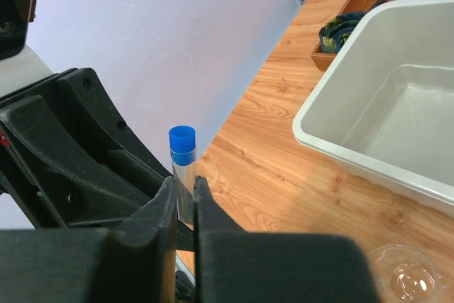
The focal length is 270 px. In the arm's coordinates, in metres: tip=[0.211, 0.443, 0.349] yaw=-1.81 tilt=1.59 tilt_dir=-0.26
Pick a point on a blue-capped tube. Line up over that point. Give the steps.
Blue-capped tube: at (181, 132)
Going straight down, the gripper lands at: (363, 298)
Offset right in the picture ≈ 0.017 m (as if seen from straight overhead; perspective puts the point's pixel left of the landing spot)
Offset up in the picture ≈ 0.011 m
Picture right, in the arm's axes = (cos(yaw), sin(yaw)) = (cos(-1.81), sin(-1.81)) = (-0.237, -0.972)
Picture up, in the arm's axes = (-sin(yaw), cos(yaw)) = (0.972, -0.237)
Move = offset right * picture right + offset up * picture up = 0.017 * (-0.237, -0.972) + 0.011 * (0.972, -0.237) = (0.007, -0.019) m
New position = tip + move = (0.211, 0.443) + (0.007, -0.019) = (0.218, 0.424) m
Length of the move = sqrt(0.007^2 + (-0.019)^2) = 0.02025 m
Already lined up (within 0.02 m)? 0.02025 >= 0.02, so no
